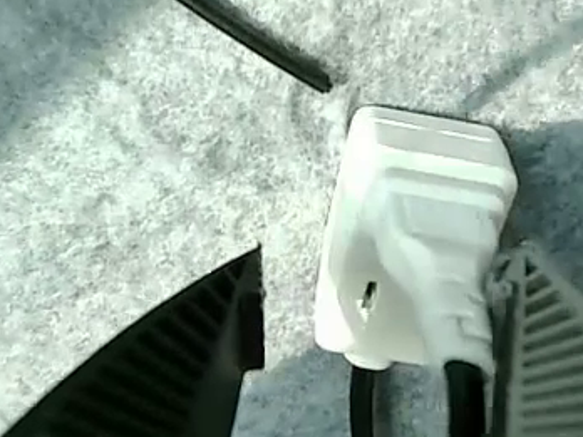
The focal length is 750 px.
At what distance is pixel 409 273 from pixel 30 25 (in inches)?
3.20

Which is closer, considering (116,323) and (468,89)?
(468,89)

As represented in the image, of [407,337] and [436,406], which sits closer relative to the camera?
[407,337]

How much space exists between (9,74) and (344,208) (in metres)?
0.07

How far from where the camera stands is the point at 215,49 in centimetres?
13.9

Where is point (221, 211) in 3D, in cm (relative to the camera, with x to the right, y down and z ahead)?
(-1.4, -0.1, 15.8)

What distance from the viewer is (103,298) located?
0.560ft

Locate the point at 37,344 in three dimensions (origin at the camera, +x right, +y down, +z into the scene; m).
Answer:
(-0.058, 0.029, 0.178)

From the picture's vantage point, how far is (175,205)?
0.516 feet

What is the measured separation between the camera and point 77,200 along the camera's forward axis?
0.16m

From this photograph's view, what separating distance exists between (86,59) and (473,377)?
0.293 ft

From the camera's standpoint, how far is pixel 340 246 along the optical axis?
14.0 cm

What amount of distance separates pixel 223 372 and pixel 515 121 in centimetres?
7.6

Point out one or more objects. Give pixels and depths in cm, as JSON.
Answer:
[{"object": "white plug", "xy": [414, 206], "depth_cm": 12.8}]

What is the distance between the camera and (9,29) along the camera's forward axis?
5.43 inches

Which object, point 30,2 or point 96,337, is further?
point 96,337

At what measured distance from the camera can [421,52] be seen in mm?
138

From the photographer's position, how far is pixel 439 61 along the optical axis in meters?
0.14
